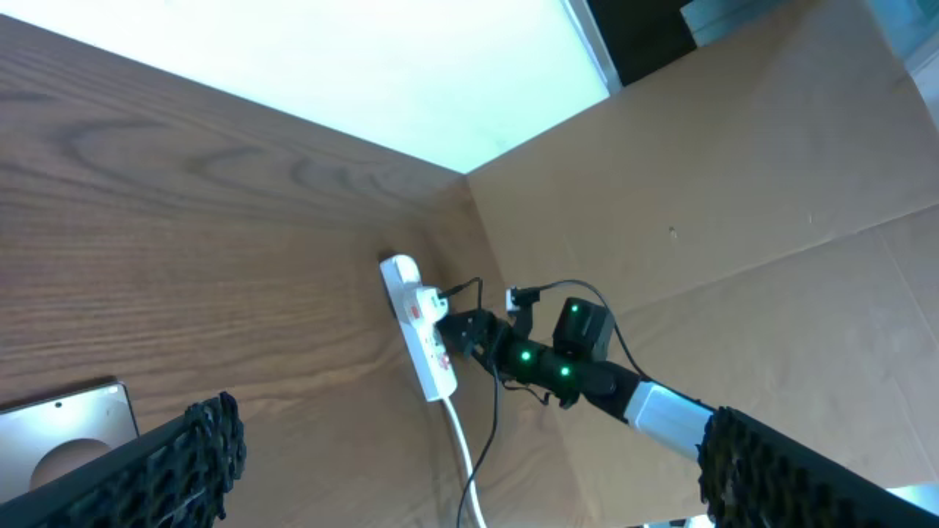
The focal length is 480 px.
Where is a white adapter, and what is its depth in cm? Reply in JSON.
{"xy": [421, 308], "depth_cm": 63.1}
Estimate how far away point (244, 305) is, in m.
0.447
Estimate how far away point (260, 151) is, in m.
0.543
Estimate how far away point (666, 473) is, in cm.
89.4
